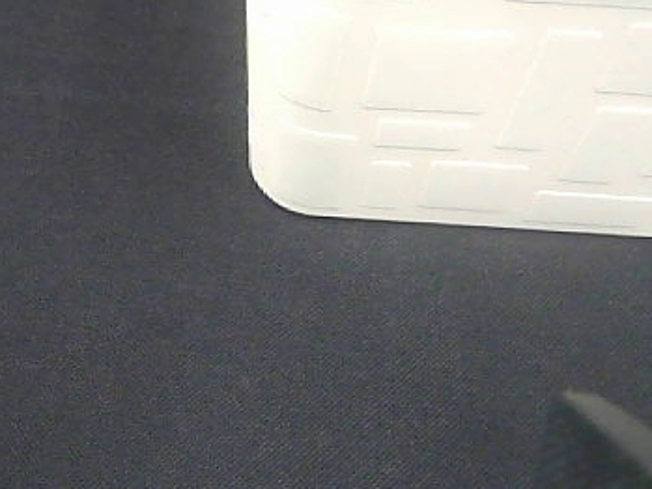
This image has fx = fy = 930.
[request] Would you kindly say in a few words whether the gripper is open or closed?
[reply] Can't tell from this view
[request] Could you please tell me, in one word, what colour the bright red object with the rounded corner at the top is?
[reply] White
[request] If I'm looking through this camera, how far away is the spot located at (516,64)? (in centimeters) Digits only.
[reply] 33.7
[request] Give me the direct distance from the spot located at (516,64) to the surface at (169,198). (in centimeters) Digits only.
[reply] 17.5
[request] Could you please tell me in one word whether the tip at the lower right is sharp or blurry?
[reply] Blurry
